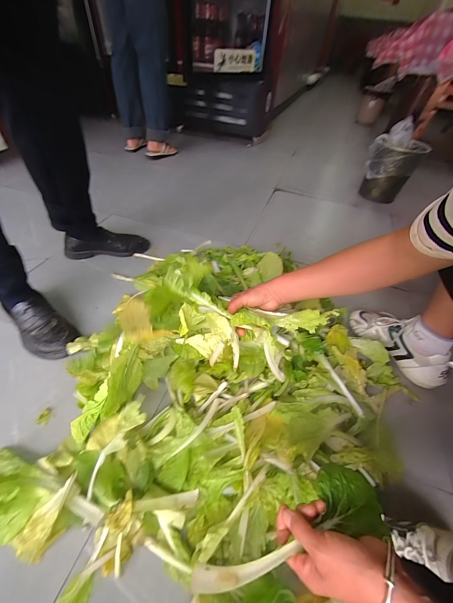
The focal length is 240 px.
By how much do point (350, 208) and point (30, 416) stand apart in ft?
5.024

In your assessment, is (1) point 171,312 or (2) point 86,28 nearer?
(1) point 171,312

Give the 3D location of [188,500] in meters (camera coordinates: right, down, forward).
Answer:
(-0.063, 0.333, 0.403)

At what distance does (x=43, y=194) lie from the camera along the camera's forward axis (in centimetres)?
67.0

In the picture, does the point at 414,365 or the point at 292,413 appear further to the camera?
the point at 414,365

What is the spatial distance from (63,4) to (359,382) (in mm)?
2331

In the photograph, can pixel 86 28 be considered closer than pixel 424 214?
No

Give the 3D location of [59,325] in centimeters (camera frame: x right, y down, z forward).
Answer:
(-41.0, 5.8, 59.7)

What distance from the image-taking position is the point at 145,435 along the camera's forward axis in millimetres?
476

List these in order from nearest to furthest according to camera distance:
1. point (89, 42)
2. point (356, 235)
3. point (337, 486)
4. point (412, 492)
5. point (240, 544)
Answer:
1. point (337, 486)
2. point (240, 544)
3. point (412, 492)
4. point (356, 235)
5. point (89, 42)

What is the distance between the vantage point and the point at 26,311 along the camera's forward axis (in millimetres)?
586

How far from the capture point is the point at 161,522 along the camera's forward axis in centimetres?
39.1

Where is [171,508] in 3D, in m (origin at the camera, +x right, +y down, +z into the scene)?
(-0.088, 0.332, 0.385)

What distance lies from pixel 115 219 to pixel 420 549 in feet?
3.935

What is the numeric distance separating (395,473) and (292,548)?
12.81 inches

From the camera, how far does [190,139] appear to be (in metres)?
1.757

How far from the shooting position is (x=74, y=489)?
1.297ft

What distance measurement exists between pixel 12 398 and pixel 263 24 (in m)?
2.799

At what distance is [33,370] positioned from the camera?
22.16 inches

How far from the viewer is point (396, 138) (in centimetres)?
129.8

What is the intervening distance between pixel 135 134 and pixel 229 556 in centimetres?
189.0

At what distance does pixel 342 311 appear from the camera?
706mm

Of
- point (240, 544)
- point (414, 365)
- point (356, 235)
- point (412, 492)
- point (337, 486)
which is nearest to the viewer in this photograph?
point (337, 486)
